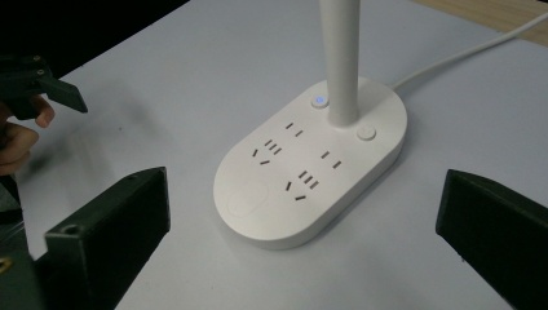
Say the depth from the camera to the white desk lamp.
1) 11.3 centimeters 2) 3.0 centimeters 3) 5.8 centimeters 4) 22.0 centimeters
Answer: 4) 22.0 centimeters
